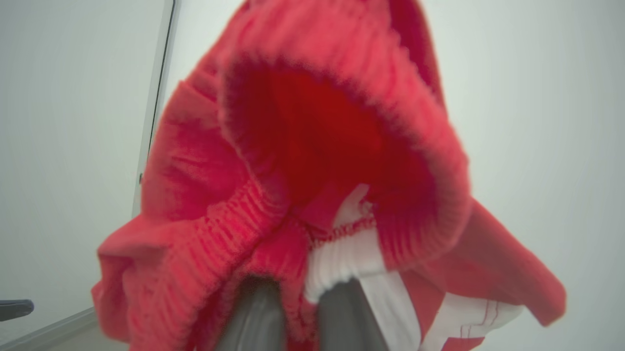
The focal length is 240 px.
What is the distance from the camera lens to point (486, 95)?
0.466 metres

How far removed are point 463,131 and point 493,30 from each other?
0.203 m

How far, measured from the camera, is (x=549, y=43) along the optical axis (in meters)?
0.421

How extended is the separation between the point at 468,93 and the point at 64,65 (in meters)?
0.922

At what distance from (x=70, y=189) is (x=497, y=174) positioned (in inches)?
40.75

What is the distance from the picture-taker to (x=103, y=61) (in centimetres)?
61.2

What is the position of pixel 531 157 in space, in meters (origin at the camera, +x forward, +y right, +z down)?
(0.452, 0.432, -0.073)

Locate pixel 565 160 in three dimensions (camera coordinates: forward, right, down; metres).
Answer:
(0.434, 0.487, -0.066)

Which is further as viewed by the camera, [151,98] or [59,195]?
[151,98]

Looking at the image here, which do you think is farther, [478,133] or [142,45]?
[142,45]

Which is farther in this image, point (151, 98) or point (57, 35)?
point (151, 98)

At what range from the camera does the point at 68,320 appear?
65.6cm

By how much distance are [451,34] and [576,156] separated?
341 mm

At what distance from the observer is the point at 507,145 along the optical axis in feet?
1.521

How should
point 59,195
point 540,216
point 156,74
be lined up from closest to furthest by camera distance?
point 540,216
point 59,195
point 156,74

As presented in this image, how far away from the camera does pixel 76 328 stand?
683mm

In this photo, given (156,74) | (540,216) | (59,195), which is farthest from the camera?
(156,74)

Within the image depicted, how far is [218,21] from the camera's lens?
61.7 cm

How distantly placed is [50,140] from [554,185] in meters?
1.123

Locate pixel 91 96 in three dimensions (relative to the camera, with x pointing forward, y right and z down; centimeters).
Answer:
(60.5, -58.7, -26.0)

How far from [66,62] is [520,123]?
1023 millimetres

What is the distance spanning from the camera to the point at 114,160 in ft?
2.302

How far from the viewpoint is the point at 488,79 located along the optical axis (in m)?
0.462
